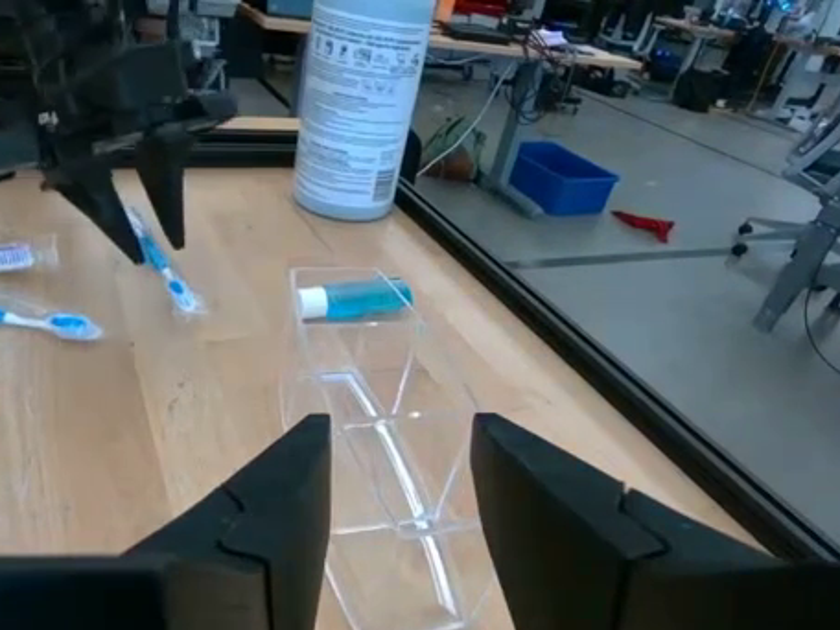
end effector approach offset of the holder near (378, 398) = 0.24 m
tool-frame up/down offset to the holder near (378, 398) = 0.11 m down
